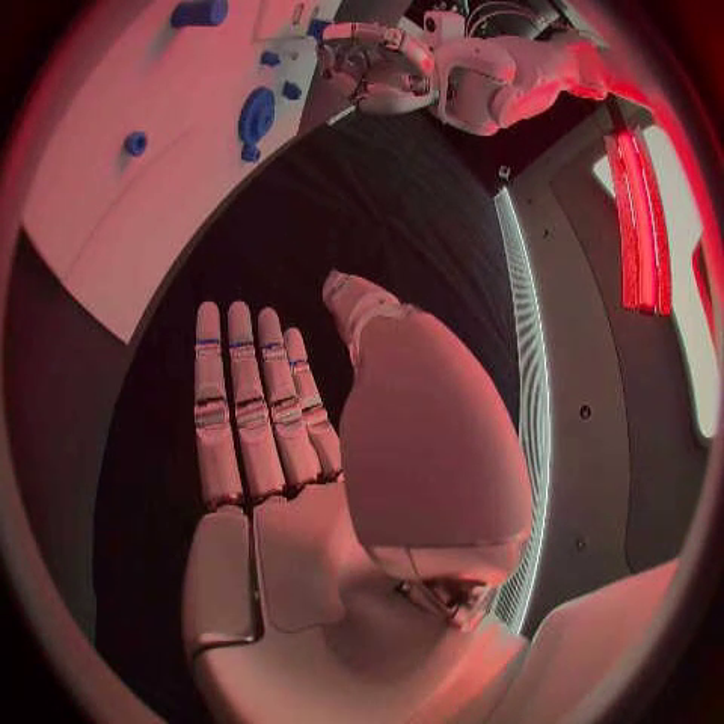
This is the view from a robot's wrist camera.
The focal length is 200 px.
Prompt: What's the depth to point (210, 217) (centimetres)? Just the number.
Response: 20.5

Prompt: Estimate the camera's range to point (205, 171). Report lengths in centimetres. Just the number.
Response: 14.9

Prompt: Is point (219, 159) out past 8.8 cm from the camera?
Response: yes

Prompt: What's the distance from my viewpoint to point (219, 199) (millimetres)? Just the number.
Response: 203

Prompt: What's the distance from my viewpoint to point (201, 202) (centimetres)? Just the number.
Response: 17.2

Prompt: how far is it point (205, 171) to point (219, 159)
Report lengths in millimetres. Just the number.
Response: 23

